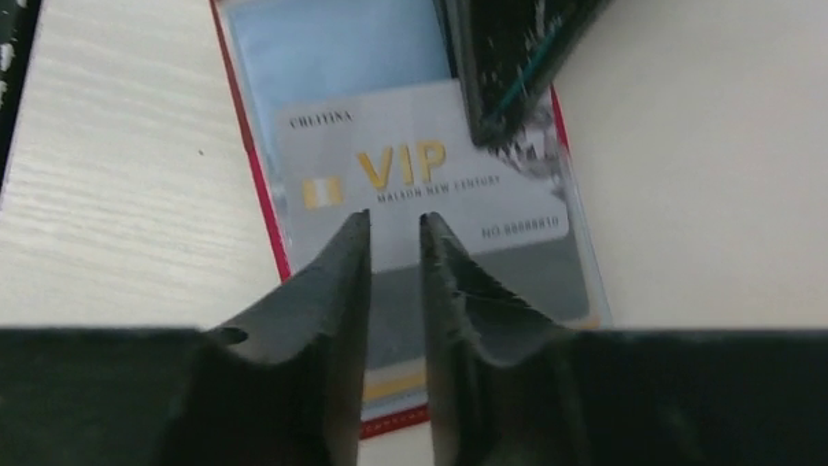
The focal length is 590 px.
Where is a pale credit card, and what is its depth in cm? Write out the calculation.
Location: (380, 154)
Endpoints: (286, 197), (559, 151)
Size in pixels = √((559 − 286)² + (197 − 151)²) = 277 px
Actual size ≈ 8.8 cm
Distance from the camera = focal length × actual size ÷ size in pixels = 590 × 8.8 ÷ 277 = 18.7 cm
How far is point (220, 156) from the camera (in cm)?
18.9
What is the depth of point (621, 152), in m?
0.208
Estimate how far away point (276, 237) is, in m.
0.188
